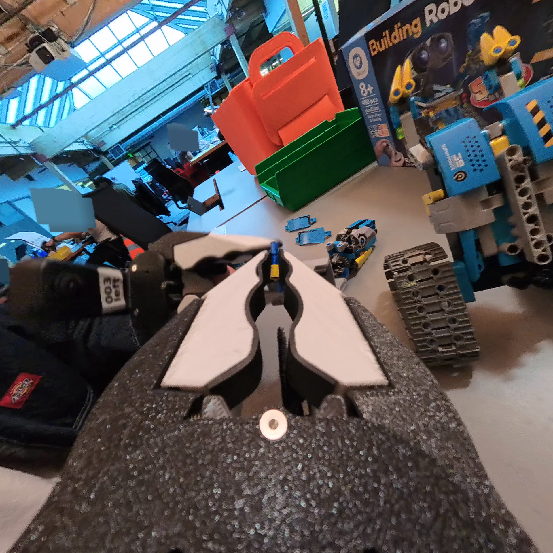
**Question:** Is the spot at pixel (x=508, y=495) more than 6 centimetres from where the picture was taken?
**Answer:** yep

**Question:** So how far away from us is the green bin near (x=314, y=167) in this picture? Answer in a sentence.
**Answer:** In camera coordinates, the green bin near (x=314, y=167) has a depth of 51.0 centimetres.

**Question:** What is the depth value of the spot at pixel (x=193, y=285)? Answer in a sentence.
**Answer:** From the lens, the spot at pixel (x=193, y=285) is about 20.4 centimetres away.

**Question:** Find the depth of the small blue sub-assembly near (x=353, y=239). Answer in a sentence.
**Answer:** The range from the camera to the small blue sub-assembly near (x=353, y=239) is 31.1 centimetres.

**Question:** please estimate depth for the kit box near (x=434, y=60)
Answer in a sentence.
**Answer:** The kit box near (x=434, y=60) is at a depth of 29.6 centimetres.

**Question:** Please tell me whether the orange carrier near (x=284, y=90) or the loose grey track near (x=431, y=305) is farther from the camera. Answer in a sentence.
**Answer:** Between the orange carrier near (x=284, y=90) and the loose grey track near (x=431, y=305), the more distant from the lens is the orange carrier.

